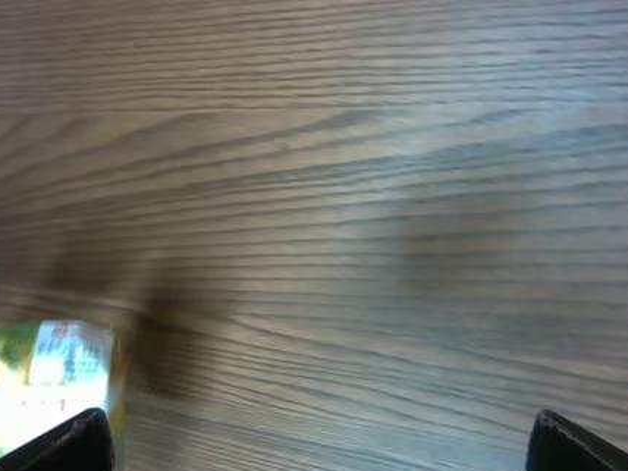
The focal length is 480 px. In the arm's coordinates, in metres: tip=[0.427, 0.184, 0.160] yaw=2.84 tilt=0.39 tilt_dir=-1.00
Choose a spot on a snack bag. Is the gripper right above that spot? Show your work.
Snack bag: pixel (43, 369)
Going straight down, the gripper lands at: (414, 274)
Offset right in the image ≈ -0.151 m
Offset up in the image ≈ -0.034 m
Image right, in the arm's axes = (cos(yaw), sin(yaw)) = (cos(2.84), sin(2.84)) = (-0.955, 0.297)
Image up, in the arm's axes = (-sin(yaw), cos(yaw)) = (-0.297, -0.955)
Move = offset right × image right + offset up × image up = -0.151 × (-0.955, 0.297) + (-0.034) × (-0.297, -0.955) = (0.154, -0.012) m
Goal = tip + move = (0.427, 0.184) + (0.154, -0.012) = (0.581, 0.172) m
Distance to move = √(0.154² + (-0.012)²) = 0.154 m
Lined up (within 0.02 m)? 0.154 ≥ 0.02, so no
